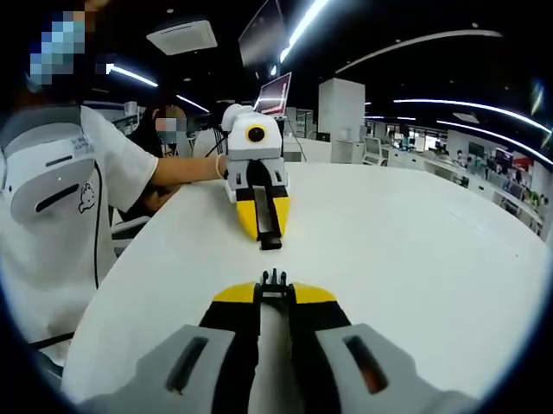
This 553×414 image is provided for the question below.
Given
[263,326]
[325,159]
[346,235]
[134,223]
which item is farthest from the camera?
[325,159]

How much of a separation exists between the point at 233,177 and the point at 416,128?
591.9cm

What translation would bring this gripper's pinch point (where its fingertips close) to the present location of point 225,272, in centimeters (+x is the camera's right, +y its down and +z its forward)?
(-5.7, 0.5, 2.6)

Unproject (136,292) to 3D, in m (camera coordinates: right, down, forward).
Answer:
(-0.124, 0.078, 0.111)

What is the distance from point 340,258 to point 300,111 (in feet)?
19.55

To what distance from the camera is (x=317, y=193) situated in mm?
354

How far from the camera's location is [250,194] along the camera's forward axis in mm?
222

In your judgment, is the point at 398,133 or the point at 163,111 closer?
the point at 163,111

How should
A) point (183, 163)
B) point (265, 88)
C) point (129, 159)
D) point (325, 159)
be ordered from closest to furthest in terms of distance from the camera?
point (129, 159), point (183, 163), point (265, 88), point (325, 159)

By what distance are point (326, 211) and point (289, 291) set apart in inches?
7.20

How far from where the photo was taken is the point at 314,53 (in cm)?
290.0

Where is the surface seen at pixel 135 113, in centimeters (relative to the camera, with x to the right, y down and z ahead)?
(-371.0, -242.2, 323.9)

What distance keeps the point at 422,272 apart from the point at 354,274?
0.271 feet

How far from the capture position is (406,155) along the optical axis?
7.123 ft

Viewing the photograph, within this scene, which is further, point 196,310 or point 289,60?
point 289,60

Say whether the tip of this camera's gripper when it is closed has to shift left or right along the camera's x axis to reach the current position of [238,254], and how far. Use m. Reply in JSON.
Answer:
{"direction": "left", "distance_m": 0.050}

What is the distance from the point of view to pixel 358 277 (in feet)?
0.48

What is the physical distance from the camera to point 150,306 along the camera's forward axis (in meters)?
0.10

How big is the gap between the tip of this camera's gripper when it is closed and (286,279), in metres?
0.02

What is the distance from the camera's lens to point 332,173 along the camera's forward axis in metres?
0.52

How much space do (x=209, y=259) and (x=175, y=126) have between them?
0.80 m

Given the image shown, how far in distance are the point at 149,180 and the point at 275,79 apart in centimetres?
87.7

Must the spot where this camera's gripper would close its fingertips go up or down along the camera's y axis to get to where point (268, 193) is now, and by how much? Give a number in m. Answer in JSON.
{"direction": "up", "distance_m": 0.071}

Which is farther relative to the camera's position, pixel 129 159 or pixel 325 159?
pixel 325 159

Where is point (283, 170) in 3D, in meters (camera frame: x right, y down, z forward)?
(0.011, -0.051, 0.261)

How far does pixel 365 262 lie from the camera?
16.3cm

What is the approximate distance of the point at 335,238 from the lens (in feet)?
0.68
